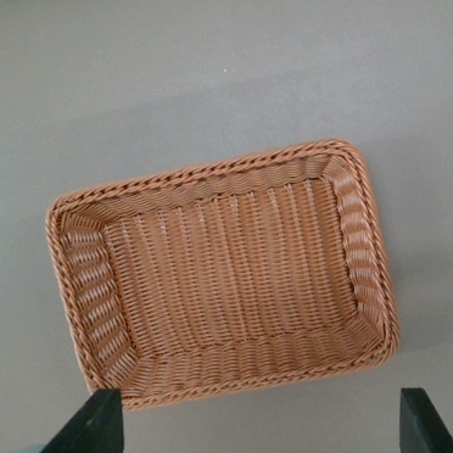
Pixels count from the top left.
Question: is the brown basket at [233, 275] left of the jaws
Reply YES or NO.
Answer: YES

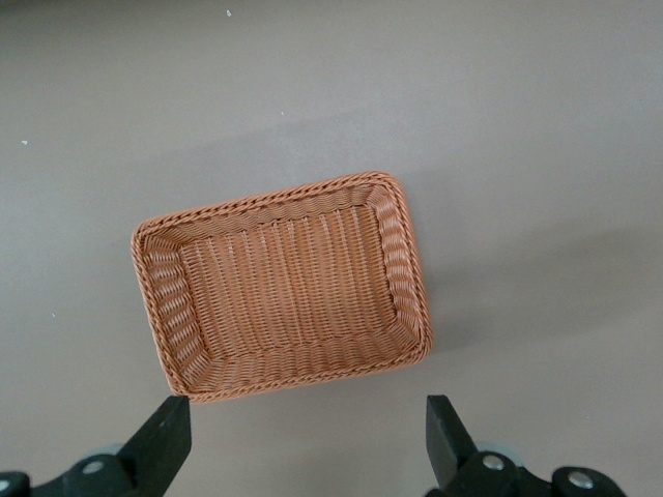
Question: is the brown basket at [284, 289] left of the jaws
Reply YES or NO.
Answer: YES

